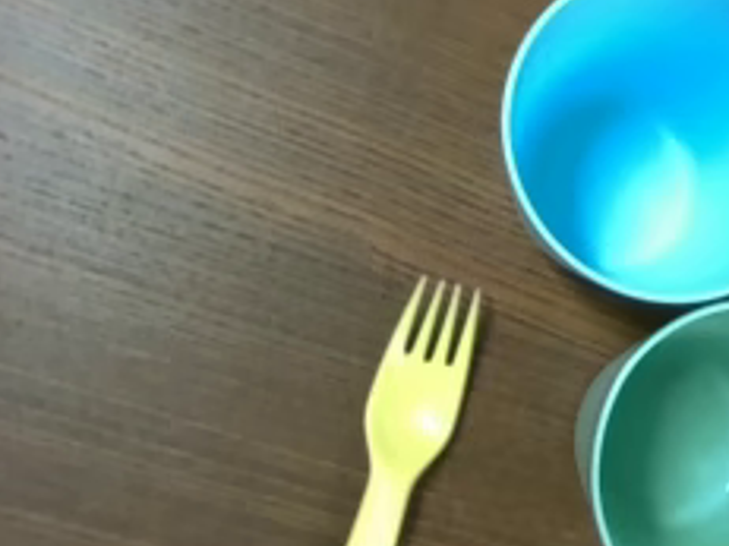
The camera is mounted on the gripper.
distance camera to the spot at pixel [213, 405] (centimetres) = 30.5
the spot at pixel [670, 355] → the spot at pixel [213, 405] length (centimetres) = 13.1
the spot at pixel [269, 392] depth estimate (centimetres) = 30.4
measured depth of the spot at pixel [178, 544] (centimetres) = 30.3
